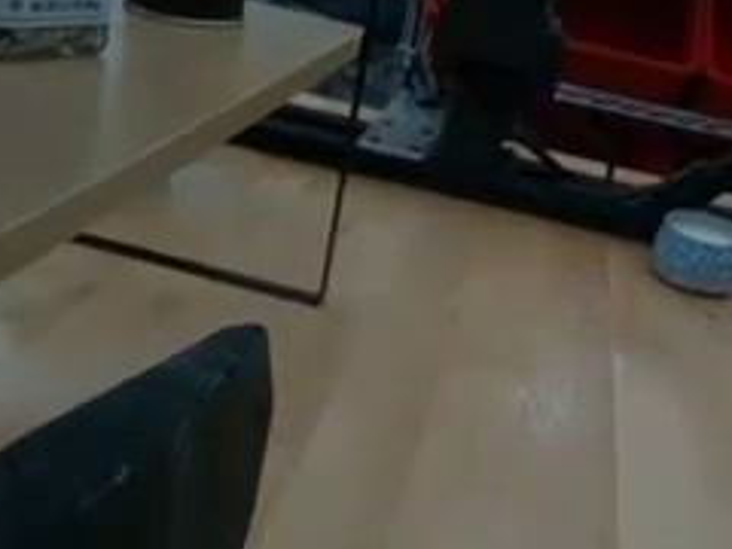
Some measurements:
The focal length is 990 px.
| distance from camera to the spot at pixel <687, 410> (centimetres) | 49.3 |
| lens-to-spot at pixel <547, 211> distance (centimetres) | 71.9 |
| spatial distance the spot at pixel <687, 410> to the spot at pixel <504, 288> (centimetres) | 14.1 |
| farther object (the spot at pixel <282, 358> | the spot at pixel <68, 25>) | spot at pixel <282, 358> |
| d(the spot at pixel <282, 358>, the spot at pixel <370, 309>) (centimetres) | 7.7 |
